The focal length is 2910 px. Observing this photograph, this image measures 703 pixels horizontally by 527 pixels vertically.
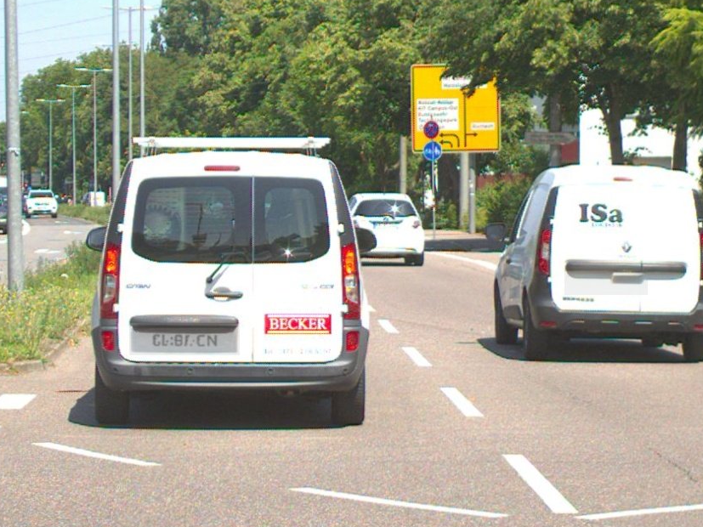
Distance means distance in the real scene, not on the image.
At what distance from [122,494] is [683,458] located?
147 inches

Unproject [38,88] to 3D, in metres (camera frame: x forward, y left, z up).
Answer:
(31.99, 3.44, 1.91)

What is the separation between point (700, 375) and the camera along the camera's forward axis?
79.7 feet

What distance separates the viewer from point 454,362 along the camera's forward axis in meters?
25.9

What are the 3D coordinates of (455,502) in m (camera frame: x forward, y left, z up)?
(14.26, -0.51, -1.16)

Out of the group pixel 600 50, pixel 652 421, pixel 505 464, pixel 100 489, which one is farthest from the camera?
pixel 600 50

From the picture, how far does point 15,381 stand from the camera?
2244 centimetres

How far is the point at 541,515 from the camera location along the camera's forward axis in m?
13.7

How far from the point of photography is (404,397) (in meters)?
21.3

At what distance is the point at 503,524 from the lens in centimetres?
1334

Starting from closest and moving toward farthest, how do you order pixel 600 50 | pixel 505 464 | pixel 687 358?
pixel 505 464
pixel 687 358
pixel 600 50

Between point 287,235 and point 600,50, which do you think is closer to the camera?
point 287,235

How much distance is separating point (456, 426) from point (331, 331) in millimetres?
1317

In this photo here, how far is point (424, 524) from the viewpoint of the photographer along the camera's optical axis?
13.3 m

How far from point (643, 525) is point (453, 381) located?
9.64 metres

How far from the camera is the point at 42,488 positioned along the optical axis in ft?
48.0

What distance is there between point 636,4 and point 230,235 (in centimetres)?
5697

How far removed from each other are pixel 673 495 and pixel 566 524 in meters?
1.49

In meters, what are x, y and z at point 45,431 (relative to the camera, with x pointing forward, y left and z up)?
(18.12, 1.91, -1.04)

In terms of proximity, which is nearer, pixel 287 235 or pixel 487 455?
pixel 487 455

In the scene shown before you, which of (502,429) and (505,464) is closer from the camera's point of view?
(505,464)

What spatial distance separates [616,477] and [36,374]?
352 inches

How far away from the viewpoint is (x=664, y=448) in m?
17.3
